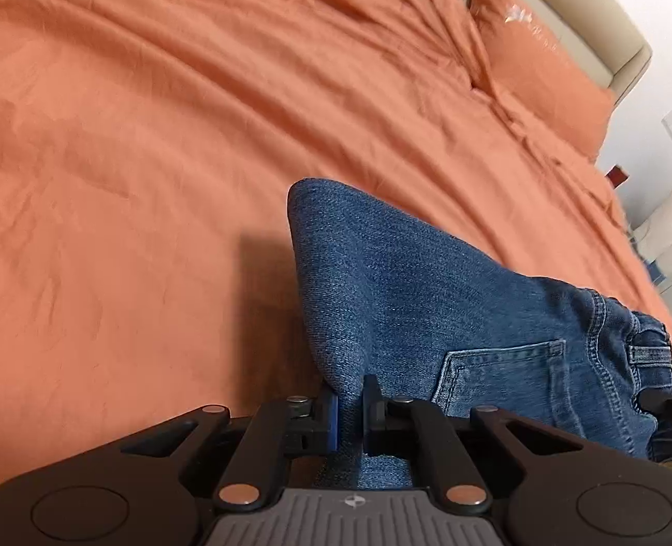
Tell me whether the surface at (530, 0) is closer to the camera than the surface at (404, 280). -> no
Okay, the surface at (451, 336) versus the surface at (400, 96): which one's closer to the camera? -> surface at (451, 336)
Check which of the surface at (255, 152) and the surface at (152, 180) is farther from the camera. -> surface at (255, 152)
What is the depth value of the surface at (275, 174)? I need it in centimetres. Just the number. -> 26.0
Distance from the surface at (152, 180) to the surface at (275, 174)? I need it in centimetres. Just the number. -> 8.7
